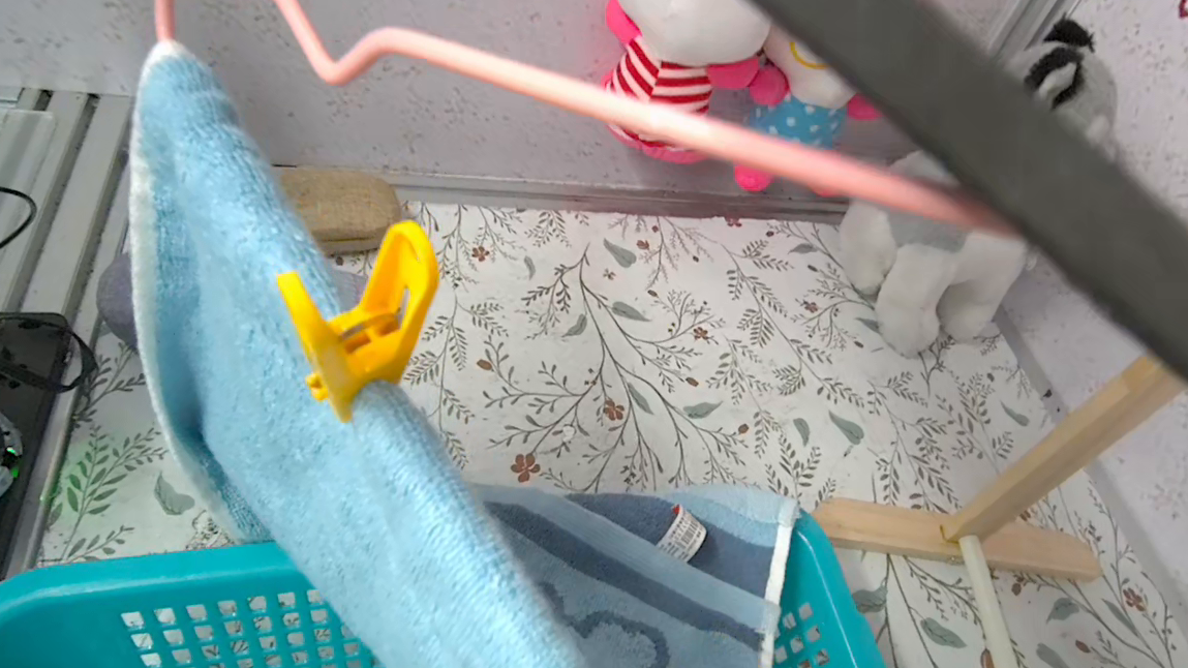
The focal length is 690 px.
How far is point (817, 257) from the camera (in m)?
0.648
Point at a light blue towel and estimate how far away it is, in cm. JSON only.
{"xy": [359, 494], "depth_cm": 15.0}
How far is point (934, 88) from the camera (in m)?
0.069
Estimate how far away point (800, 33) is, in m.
0.070
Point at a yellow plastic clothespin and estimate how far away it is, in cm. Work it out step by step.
Location: (359, 348)
Opposite edges: (304, 352), (433, 295)
Size in pixels = √((433 - 304)² + (352 - 295)²) = 141 px
Physical size ≈ 2.6 cm
Distance = focal length × physical size / size in pixels = 690 × 2.6 / 141 = 12.7 cm
